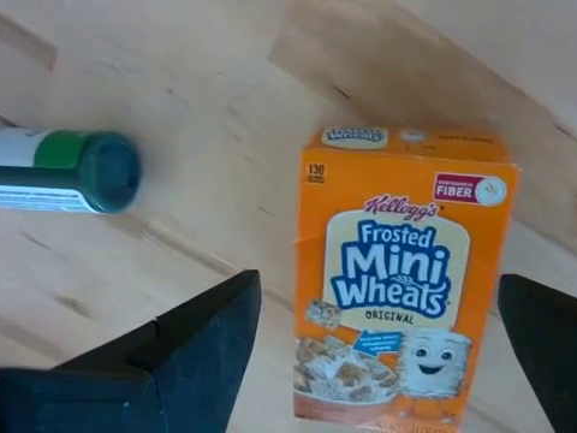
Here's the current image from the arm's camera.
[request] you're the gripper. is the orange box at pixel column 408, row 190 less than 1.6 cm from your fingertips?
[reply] Nope.
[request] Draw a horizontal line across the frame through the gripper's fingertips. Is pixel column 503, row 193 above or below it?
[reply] Above.
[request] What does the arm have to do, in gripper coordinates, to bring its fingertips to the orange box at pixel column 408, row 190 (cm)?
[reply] Right: 1.0 cm, up: 2.1 cm, forward: 2.8 cm.
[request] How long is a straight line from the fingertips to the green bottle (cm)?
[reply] 14.5 cm.
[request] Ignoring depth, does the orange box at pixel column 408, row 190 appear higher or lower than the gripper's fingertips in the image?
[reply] Higher.
